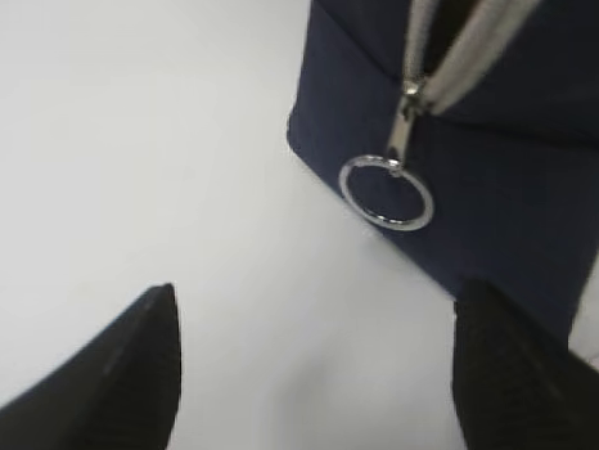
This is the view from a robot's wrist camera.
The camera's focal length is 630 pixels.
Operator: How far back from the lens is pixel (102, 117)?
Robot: 293 millimetres
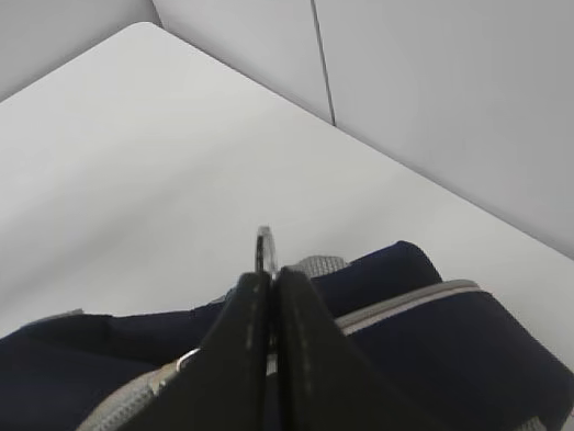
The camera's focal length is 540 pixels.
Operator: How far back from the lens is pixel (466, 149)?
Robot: 411 millimetres
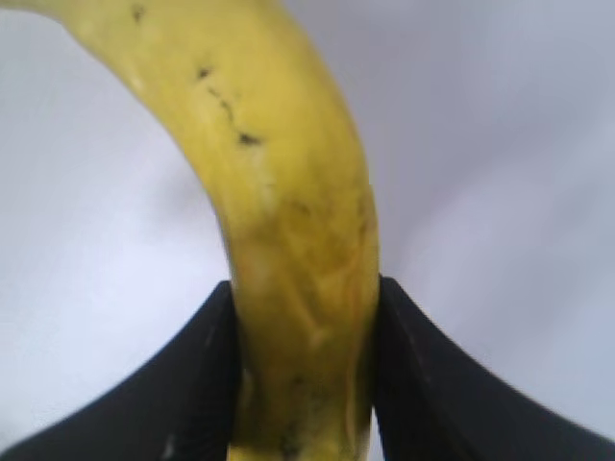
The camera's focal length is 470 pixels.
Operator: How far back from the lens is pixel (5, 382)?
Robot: 171 millimetres
